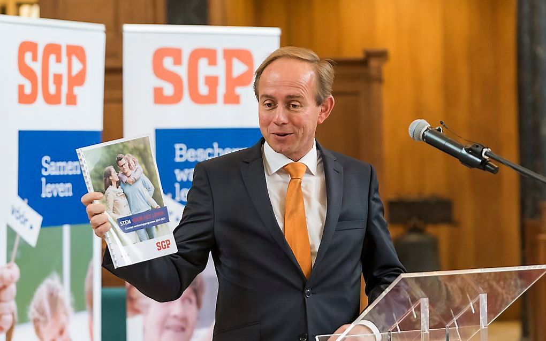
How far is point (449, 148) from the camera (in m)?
2.779
